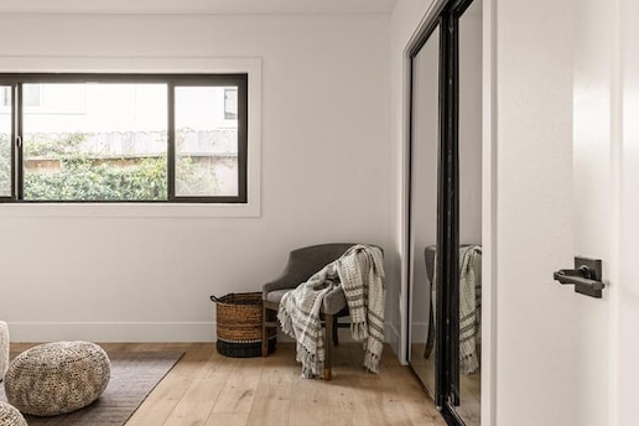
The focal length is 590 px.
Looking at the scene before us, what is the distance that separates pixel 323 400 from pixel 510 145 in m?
1.87

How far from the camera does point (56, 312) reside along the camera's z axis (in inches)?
177

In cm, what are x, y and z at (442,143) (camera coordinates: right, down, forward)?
(60, -34, 291)

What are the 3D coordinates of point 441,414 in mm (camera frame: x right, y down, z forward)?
(600, 989, 2956)

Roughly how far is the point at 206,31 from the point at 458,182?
8.62ft

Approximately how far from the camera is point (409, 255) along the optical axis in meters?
3.85

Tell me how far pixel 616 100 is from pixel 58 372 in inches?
108

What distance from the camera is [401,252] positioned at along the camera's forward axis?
3.95 m

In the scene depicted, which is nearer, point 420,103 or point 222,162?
point 420,103

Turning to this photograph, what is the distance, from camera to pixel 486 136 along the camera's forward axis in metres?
2.04

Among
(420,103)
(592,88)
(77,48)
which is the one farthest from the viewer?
(77,48)

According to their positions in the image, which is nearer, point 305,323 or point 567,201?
point 567,201

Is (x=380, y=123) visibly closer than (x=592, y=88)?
No

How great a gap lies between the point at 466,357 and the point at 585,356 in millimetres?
1410

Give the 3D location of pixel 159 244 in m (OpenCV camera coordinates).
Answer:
(-1.22, 0.24, 4.51)

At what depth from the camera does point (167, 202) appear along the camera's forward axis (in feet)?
15.0

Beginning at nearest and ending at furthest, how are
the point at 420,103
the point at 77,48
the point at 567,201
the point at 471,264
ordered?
the point at 567,201 < the point at 471,264 < the point at 420,103 < the point at 77,48

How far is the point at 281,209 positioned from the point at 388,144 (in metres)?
0.95

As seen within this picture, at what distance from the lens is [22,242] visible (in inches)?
177

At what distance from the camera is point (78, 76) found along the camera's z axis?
457 centimetres

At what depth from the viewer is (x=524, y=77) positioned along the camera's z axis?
68.9 inches

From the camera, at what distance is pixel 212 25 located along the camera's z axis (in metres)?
4.46

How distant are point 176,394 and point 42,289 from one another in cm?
184
